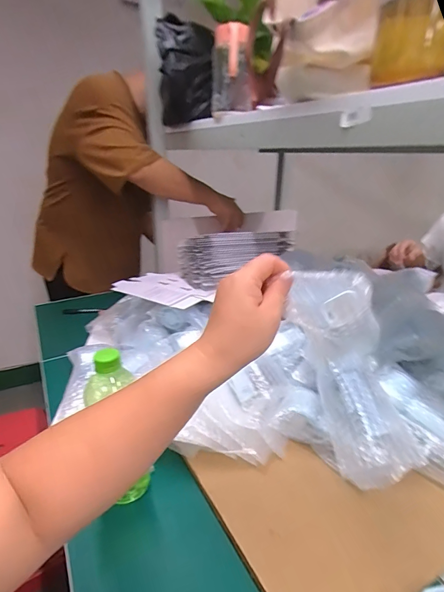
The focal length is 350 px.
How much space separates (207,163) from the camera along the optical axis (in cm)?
82.8

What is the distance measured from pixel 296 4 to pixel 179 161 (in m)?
0.386

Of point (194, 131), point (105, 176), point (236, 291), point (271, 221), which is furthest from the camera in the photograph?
point (271, 221)

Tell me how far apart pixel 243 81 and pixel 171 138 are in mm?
281

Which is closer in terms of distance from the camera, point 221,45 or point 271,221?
point 221,45

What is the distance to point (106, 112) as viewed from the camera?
31.47 inches

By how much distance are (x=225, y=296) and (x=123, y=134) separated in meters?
0.609

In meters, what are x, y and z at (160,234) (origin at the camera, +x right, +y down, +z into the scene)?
(-0.192, -0.191, 1.082)

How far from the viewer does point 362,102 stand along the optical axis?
0.405m

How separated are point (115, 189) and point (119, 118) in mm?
186

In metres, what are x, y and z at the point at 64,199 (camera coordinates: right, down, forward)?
(-0.467, -0.285, 1.034)

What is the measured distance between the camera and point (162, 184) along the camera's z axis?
871mm

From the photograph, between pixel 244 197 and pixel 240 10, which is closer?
pixel 240 10

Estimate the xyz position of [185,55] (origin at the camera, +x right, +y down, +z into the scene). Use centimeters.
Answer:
(-7.1, -47.1, 68.4)

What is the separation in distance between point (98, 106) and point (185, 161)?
0.232m

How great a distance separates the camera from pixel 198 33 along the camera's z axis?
2.155ft

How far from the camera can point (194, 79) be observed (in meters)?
0.698

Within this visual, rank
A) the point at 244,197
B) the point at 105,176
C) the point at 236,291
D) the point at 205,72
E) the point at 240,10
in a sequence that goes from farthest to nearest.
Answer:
the point at 244,197 → the point at 105,176 → the point at 205,72 → the point at 240,10 → the point at 236,291

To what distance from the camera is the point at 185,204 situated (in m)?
0.975

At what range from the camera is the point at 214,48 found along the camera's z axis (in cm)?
64.3

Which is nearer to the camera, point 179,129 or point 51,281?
point 179,129

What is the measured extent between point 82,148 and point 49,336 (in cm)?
52.9

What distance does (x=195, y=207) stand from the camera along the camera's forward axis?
99.0 centimetres
